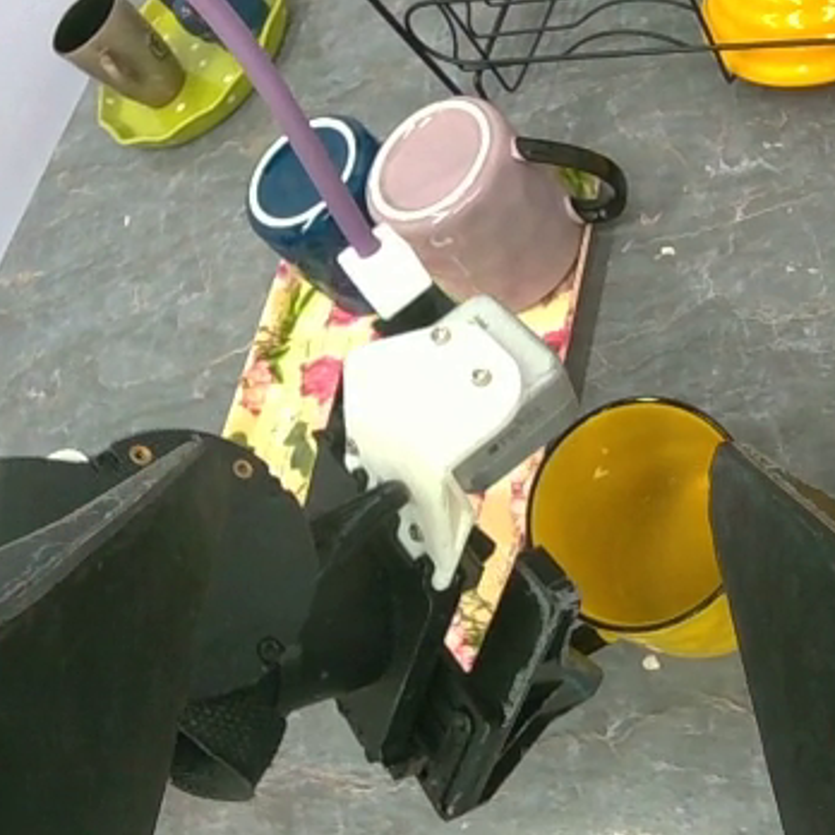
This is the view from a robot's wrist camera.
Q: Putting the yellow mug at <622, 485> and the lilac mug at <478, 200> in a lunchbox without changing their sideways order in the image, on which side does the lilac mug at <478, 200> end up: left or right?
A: Left
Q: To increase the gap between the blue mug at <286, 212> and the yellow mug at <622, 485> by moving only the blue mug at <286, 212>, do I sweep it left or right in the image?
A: Left
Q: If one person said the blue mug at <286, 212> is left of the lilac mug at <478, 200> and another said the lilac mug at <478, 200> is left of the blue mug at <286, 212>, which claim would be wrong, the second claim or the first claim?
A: The second claim
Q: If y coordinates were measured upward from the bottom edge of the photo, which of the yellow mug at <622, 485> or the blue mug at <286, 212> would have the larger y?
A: The blue mug
